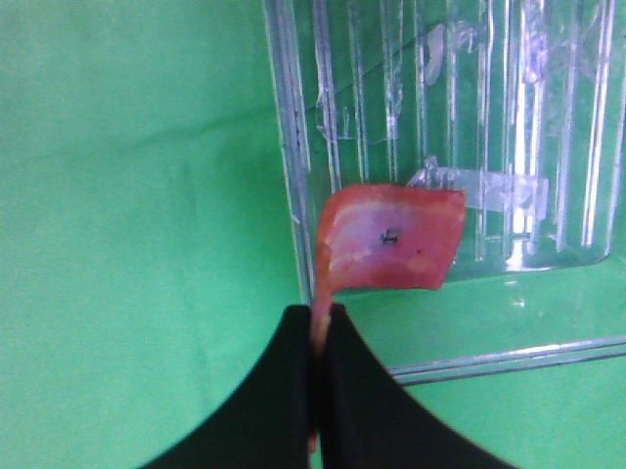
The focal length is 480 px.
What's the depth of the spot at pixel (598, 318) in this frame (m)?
About 0.213m from the camera.
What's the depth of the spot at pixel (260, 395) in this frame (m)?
About 0.078m from the camera.
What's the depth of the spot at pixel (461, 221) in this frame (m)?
About 0.180m from the camera.
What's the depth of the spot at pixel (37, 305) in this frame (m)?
About 0.192m from the camera.
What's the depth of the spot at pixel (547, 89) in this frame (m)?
About 0.176m from the camera.
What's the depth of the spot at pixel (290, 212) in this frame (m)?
About 0.186m from the camera.
